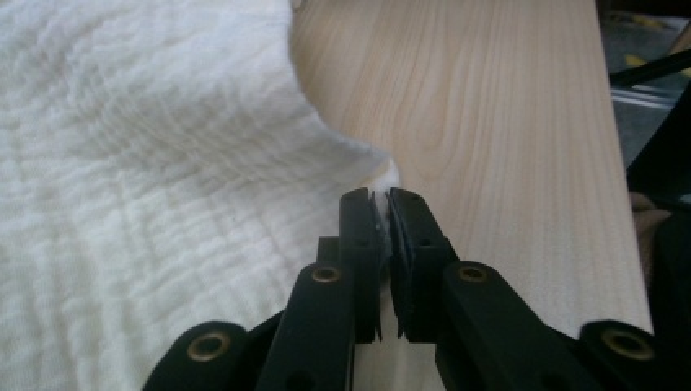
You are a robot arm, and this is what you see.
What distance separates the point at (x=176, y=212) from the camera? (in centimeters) I'd say 10.0 cm.
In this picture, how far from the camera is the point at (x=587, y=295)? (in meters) Its depth is about 0.107 m.
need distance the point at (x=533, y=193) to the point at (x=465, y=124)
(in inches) Approximately 1.4 in.
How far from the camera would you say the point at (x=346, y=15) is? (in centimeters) Its depth is about 17.4 cm.
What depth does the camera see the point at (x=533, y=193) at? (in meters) 0.125 m or so.
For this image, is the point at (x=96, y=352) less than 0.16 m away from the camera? Yes
